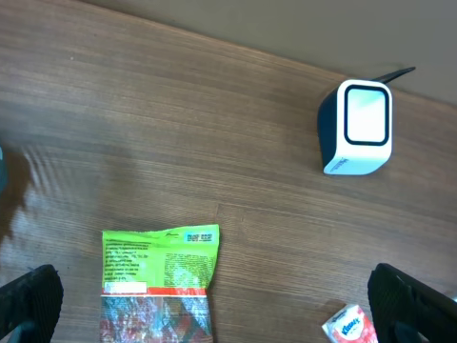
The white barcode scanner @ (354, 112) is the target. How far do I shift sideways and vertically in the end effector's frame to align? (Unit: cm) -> right: 19.4, down: 4.2
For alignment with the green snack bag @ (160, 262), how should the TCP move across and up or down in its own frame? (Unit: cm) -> left: 6.4, down: 18.2
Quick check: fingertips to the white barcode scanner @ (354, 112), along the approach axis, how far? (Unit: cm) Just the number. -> 35.0
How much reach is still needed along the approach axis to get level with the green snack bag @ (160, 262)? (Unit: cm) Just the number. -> 20.8
